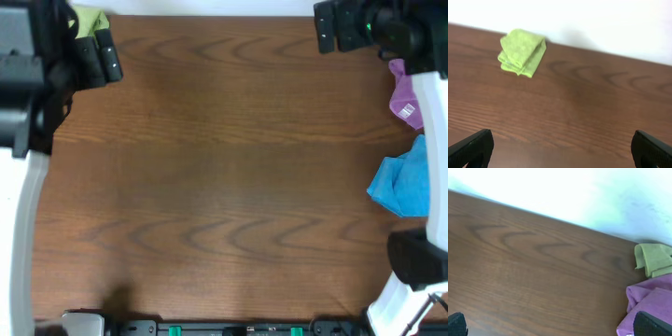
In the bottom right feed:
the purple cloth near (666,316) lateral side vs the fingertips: Right.
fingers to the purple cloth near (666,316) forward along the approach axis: 239mm.
